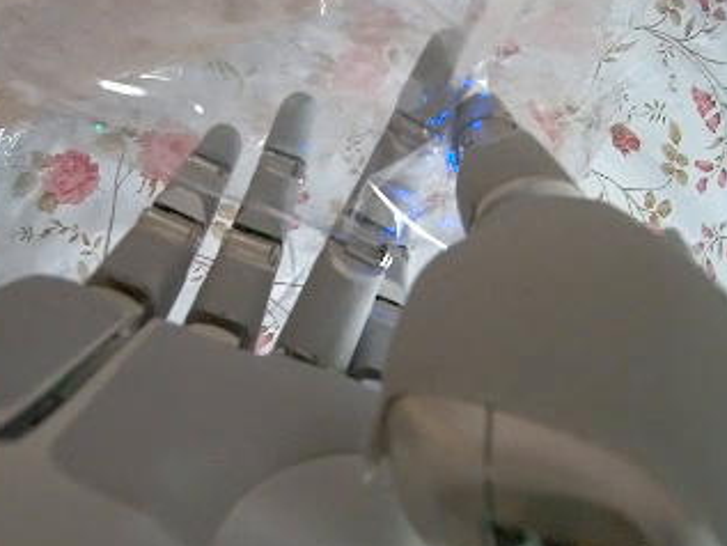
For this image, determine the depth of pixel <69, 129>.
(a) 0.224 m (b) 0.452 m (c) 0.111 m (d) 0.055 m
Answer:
(b) 0.452 m
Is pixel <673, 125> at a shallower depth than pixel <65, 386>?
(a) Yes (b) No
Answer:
(b) No
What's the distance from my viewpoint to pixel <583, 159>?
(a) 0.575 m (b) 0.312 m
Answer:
(a) 0.575 m
